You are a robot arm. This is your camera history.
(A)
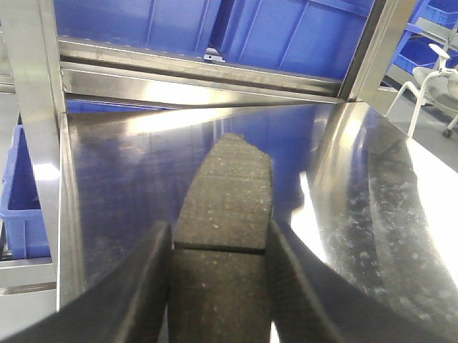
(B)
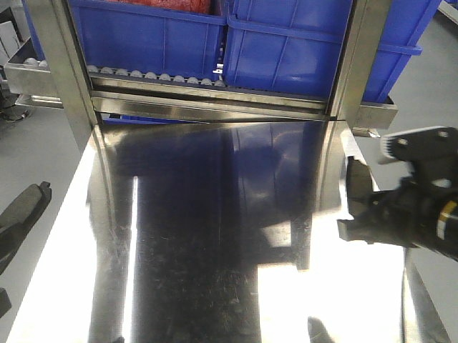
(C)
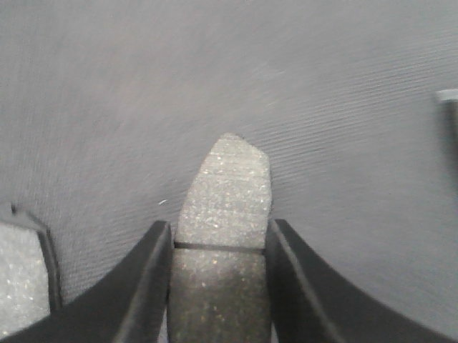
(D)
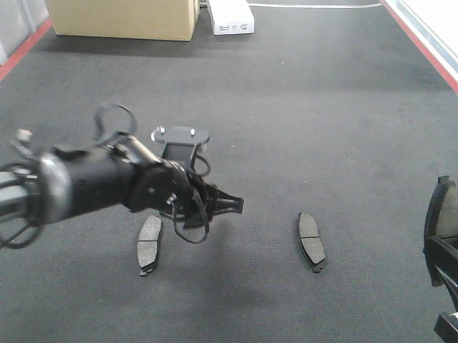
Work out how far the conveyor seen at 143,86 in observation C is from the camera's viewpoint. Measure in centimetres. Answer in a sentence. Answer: The conveyor seen at 143,86 in observation C appears at a camera distance of 21.3 centimeters.
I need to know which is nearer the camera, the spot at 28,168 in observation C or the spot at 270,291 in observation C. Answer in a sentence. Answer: Of the spot at 28,168 in observation C and the spot at 270,291 in observation C, the lower depth value goes to the spot at 270,291 in observation C.
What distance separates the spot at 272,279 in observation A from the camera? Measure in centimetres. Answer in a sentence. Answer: In camera coordinates, the spot at 272,279 in observation A has a depth of 9.9 centimeters.
